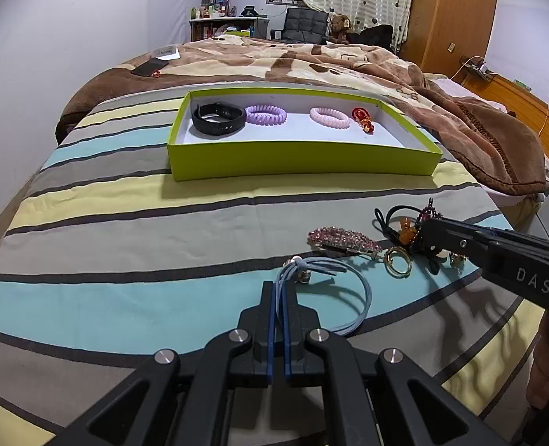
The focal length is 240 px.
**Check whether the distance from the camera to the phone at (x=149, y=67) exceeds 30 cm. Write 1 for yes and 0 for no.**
1

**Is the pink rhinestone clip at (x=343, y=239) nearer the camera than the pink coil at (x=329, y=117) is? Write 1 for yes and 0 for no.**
1

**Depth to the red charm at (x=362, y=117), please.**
29.7 cm.

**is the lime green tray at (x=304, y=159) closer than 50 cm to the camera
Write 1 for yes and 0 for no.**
1

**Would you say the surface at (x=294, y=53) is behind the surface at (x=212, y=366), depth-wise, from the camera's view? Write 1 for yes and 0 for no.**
1

